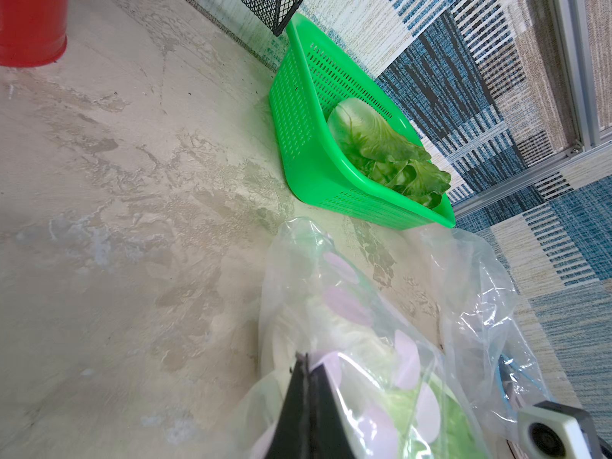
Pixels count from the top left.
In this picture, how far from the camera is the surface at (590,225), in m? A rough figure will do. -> About 0.61 metres.
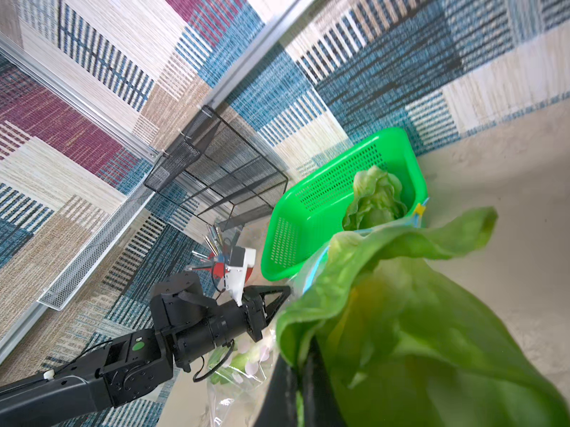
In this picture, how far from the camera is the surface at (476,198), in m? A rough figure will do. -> About 0.39 metres.
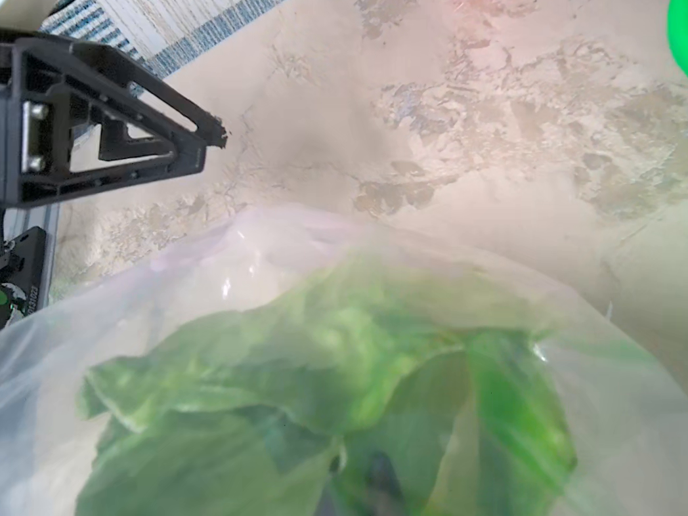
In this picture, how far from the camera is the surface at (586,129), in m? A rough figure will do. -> About 0.27 metres.
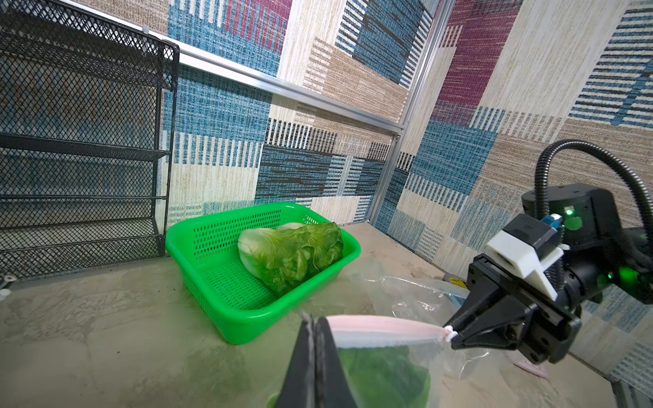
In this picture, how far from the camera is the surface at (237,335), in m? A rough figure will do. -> About 0.34 metres.
